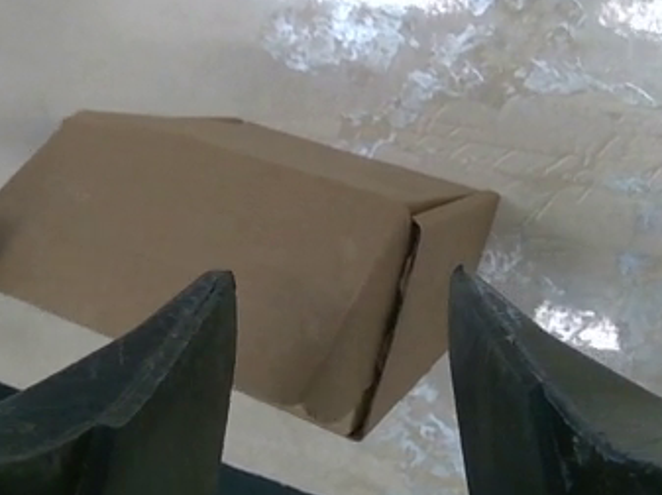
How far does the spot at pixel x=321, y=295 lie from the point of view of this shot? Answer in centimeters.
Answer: 18.0 centimeters.
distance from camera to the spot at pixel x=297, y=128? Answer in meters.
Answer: 0.310 meters.
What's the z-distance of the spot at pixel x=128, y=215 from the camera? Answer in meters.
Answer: 0.201 meters.
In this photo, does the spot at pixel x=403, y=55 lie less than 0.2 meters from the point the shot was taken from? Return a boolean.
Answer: False
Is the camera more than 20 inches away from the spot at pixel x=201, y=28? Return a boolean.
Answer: False
